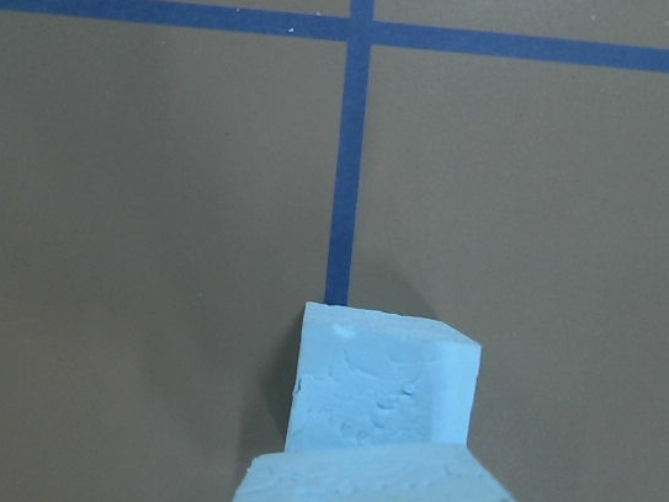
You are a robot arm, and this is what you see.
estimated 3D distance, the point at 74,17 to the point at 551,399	25.8cm
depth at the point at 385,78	24.3cm
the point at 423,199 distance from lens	24.4cm
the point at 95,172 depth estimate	23.8cm
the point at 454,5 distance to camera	24.4cm
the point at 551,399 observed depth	24.7cm
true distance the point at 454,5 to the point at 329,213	10.3cm
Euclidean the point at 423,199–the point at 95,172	13.8cm
